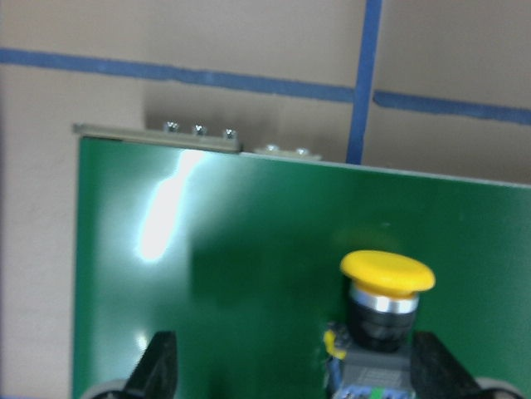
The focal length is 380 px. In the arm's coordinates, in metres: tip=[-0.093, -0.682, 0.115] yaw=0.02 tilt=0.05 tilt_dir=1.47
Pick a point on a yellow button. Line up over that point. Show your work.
Yellow button: at (378, 272)
Where the gripper would land: (292, 312)
Error right in the picture ~ 0.039 m
Error up in the picture ~ 0.022 m
Picture right, in the arm's axes = (cos(yaw), sin(yaw)) = (cos(0.02), sin(0.02)) = (1.000, 0.020)
Picture up, in the arm's axes = (-sin(yaw), cos(yaw)) = (-0.020, 1.000)
Move = error right * picture right + error up * picture up = 0.039 * (1.000, 0.020) + 0.022 * (-0.020, 1.000) = (0.039, 0.023) m
Target = tip + move = (-0.093, -0.682) + (0.039, 0.023) = (-0.054, -0.659) m
Distance to move = sqrt(0.039**2 + 0.023**2) = 0.045 m
Lined up to begin with (within 0.02 m)? 0.045 >= 0.02, so no
